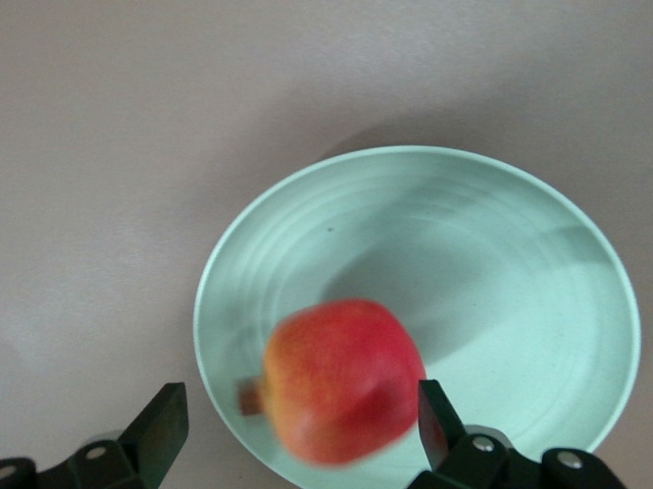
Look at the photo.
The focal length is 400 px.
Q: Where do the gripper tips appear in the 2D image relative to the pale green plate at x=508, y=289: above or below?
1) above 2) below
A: 2)
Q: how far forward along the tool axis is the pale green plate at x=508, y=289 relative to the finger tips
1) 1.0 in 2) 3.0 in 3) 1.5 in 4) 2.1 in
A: 4)
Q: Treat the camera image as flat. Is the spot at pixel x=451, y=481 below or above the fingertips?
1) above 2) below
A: 2)
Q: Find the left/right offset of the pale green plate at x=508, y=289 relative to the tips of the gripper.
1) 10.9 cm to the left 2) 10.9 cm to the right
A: 2)
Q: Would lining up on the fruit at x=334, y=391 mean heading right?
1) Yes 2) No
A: 1)
